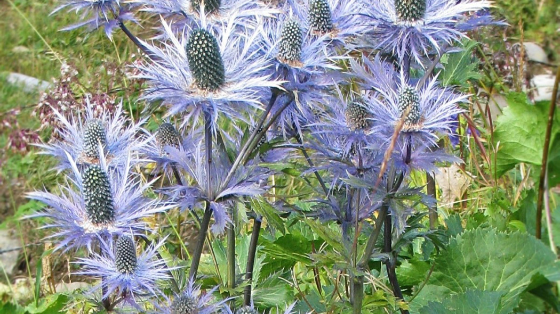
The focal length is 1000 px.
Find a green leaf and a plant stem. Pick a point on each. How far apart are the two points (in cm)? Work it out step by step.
Green leaf: pixel (460, 66), depth ≈ 72.5 cm
Plant stem: pixel (250, 260), depth ≈ 70.0 cm
Difference across the image ≈ 20.6 cm
Depth difference = 72.5 − 70.0 = 2.5 cm
Distance = √(difference across the image² + depth difference²) = √(20.6² + 2.5²) = 20.8 cm
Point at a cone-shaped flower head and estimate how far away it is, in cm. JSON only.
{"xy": [98, 205], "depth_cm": 62.5}
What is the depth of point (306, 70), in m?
0.633
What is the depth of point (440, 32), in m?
0.645
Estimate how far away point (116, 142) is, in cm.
72.9
